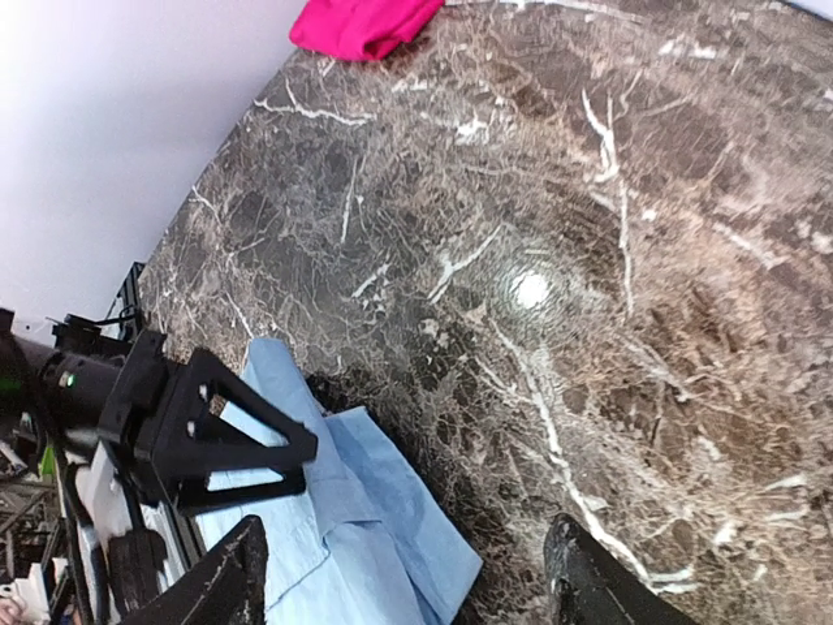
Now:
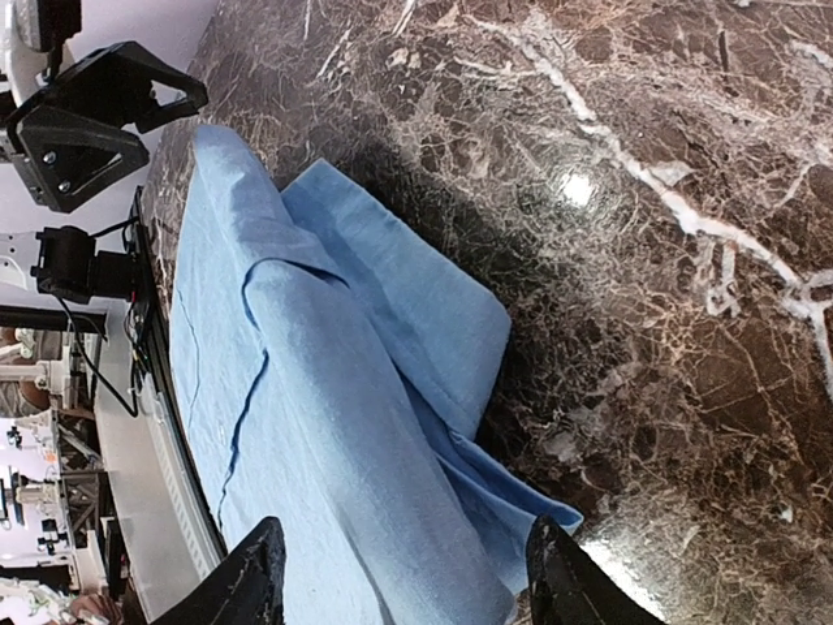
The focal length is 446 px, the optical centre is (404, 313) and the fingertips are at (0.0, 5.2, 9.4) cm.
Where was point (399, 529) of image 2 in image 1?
out of view
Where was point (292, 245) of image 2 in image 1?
[351, 501]
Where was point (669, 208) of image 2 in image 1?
[587, 523]
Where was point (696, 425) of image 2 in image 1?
out of view
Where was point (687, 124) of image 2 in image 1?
[614, 476]
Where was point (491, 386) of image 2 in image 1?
[465, 595]
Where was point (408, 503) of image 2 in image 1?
out of view
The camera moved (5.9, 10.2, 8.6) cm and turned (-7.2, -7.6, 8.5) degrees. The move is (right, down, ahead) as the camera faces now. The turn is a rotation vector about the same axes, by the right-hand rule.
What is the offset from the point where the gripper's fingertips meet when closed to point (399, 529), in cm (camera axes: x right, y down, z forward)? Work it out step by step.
In image 1: out of view, so can't triangulate
Estimated depth ≈ 9.3 cm
Right of the camera ≈ -0.1 cm
Down from the camera ≈ 4.9 cm
Offset = (right, down, depth) - fingertips = (-0.1, 4.9, 9.3) - (0.0, 5.2, 9.4) = (-0.1, -0.3, -0.1) cm
Between the fingers? yes
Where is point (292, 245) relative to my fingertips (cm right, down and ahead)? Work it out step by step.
In image 1: (351, 501)
Lens distortion: too large to triangulate
Estimated depth ≈ 15.8 cm
Right of the camera ≈ -4.1 cm
Down from the camera ≈ -2.5 cm
Offset = (right, down, depth) - fingertips = (-4.1, -2.5, 15.8) - (0.0, 5.2, 9.4) = (-4.1, -7.7, 6.4) cm
Between the fingers? no
